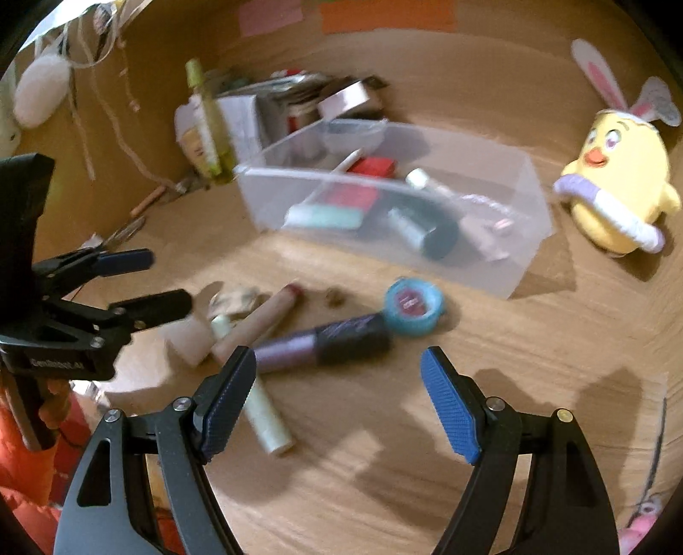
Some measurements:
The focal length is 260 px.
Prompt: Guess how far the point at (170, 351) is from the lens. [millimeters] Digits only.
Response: 179

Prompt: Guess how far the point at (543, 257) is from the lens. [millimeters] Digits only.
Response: 202

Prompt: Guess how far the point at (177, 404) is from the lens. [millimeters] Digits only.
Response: 67

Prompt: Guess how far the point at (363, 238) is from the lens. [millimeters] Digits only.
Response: 213

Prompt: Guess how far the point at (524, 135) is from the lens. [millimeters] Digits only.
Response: 262

